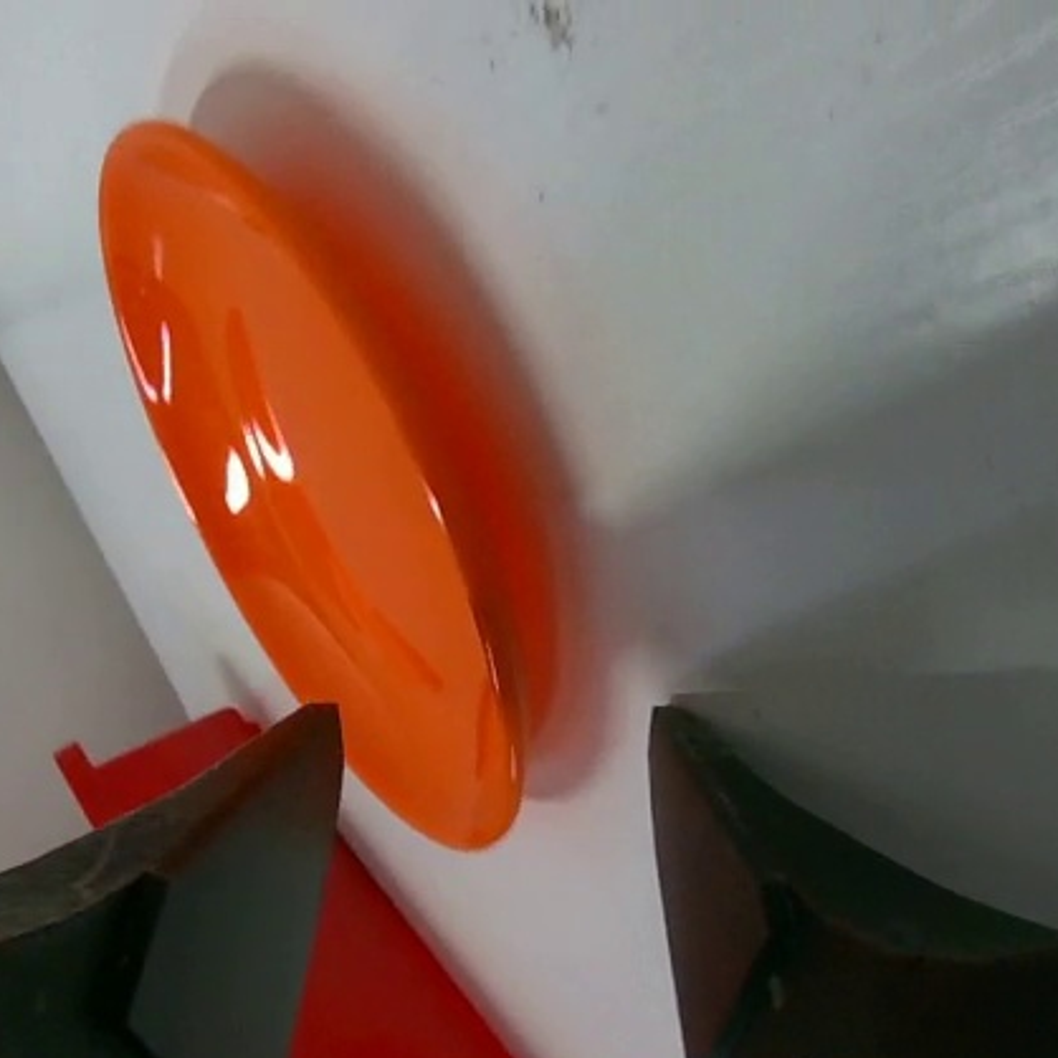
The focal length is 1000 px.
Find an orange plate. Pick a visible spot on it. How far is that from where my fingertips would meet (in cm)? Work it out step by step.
Where the fingertips would meet: at (492, 728), depth ≈ 14.9 cm
Orange plate: at (264, 378), depth ≈ 19.6 cm
Ahead = object depth − fingertip depth = 19.6 − 14.9 = 4.7 cm
Right of the fingertips ≈ -4.7 cm
Down from the fingertips ≈ -6.3 cm
Distance = √(ahead² + right² + down²) = √(4.7² + (-4.7)² + (-6.3)²) = 9.2 cm
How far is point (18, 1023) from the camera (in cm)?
5.6
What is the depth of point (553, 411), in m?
0.134
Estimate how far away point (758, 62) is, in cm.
8.4
